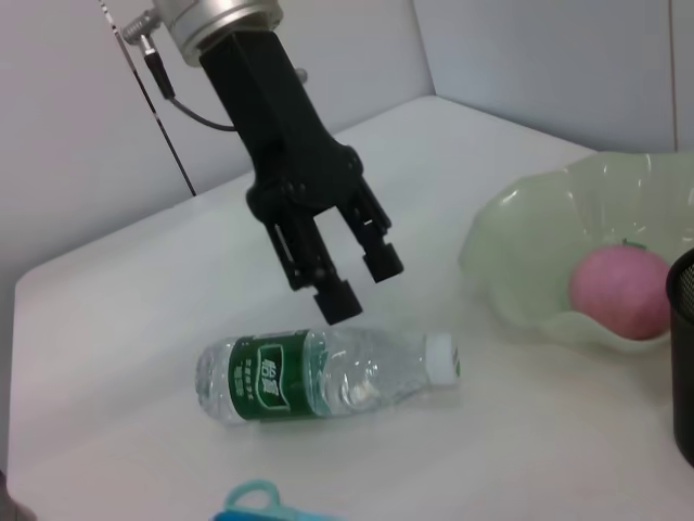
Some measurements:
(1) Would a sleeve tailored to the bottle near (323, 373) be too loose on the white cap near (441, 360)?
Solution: yes
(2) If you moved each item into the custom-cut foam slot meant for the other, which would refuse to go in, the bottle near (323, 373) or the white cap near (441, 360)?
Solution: the bottle
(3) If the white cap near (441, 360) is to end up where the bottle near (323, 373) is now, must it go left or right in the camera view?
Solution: left
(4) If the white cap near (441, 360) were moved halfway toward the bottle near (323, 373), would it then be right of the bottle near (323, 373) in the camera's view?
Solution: yes
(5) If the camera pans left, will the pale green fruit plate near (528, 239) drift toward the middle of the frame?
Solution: no
